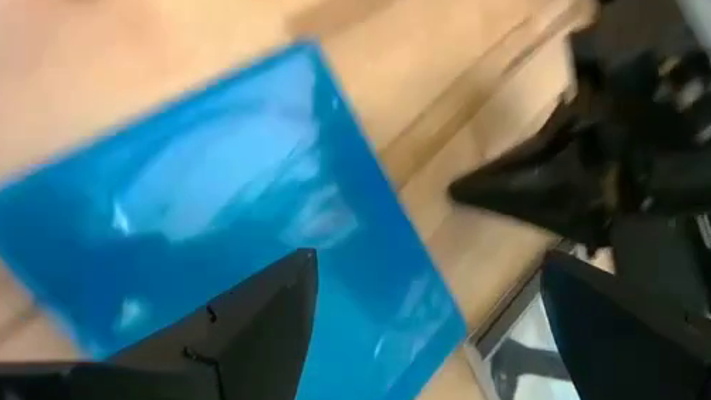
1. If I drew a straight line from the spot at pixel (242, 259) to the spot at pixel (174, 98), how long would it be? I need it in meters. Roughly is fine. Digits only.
0.07
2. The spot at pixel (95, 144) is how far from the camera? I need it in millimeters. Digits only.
165
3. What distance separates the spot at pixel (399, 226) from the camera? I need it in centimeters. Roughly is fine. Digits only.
24
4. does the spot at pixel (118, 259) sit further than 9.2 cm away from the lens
yes
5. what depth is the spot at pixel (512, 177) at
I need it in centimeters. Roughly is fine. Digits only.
23
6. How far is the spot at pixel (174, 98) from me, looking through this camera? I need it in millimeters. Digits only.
179
